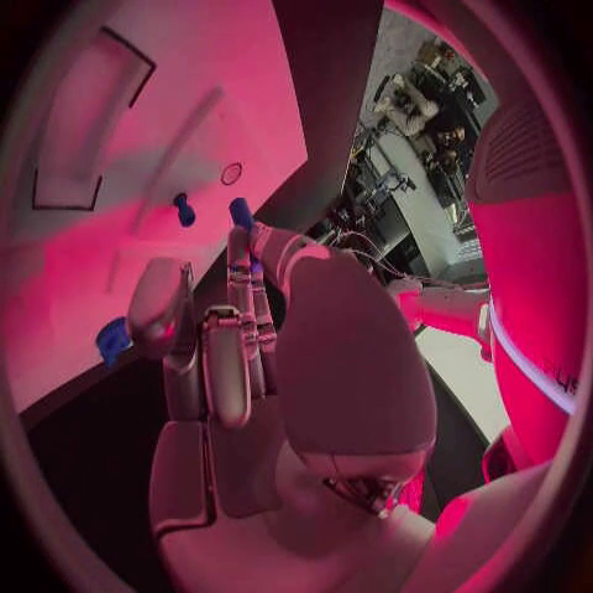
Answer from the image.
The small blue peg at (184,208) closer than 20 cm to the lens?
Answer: yes
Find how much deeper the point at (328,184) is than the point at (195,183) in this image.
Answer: The point at (328,184) is farther by 25.3 cm.
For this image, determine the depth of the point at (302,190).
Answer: Around 29.9 cm.
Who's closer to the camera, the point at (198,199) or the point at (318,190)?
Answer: The closer one is the point at (198,199).
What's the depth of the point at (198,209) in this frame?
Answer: Maybe 13.9 cm.
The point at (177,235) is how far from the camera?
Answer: The depth is 14.2 cm.
